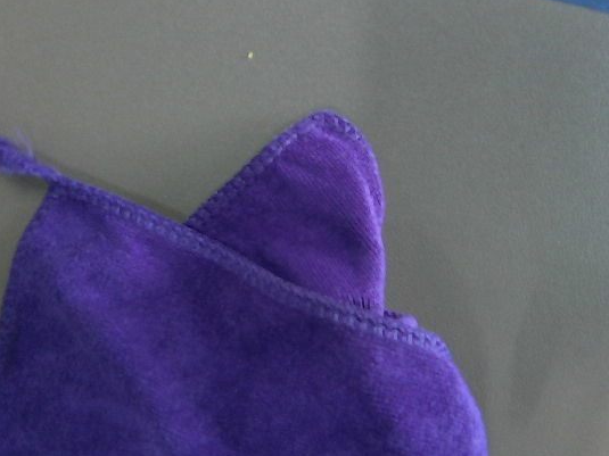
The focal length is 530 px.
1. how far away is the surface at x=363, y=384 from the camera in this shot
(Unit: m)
0.15 metres
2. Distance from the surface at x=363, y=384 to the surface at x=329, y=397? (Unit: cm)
1 centimetre
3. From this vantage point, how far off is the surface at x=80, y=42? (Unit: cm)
17 centimetres
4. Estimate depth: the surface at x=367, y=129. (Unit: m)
0.17 metres
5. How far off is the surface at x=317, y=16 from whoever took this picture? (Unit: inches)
7 inches
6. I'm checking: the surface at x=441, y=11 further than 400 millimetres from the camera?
no
